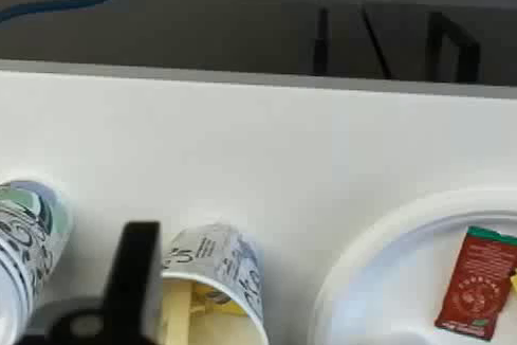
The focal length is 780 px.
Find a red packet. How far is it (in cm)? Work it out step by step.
Position in the image: (493, 253)
Edges: (462, 334), (498, 233)
Span in the image = sqrt((498 - 462)**2 + (334 - 233)**2) = 107 px
Physical span ~ 6.9 cm
Distance = focal length * physical span / span in the image = 780 * 6.9 / 107 = 50.3 cm
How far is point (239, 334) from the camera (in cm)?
43.1
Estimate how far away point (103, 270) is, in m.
0.529
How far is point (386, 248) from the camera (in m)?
0.477
